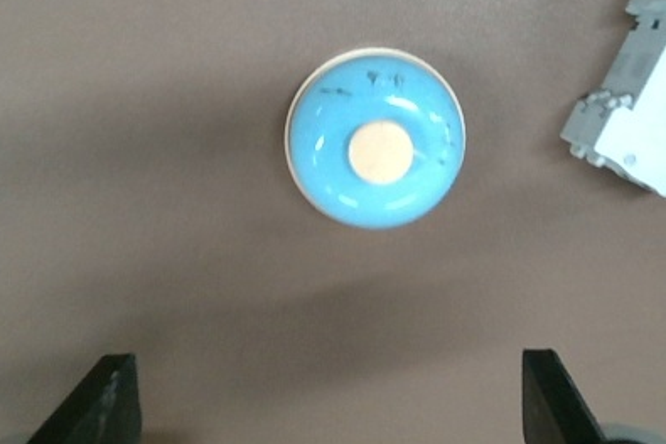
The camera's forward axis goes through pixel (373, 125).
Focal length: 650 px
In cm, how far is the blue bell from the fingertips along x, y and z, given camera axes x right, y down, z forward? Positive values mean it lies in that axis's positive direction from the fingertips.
(1.2, -5.5, 3.6)
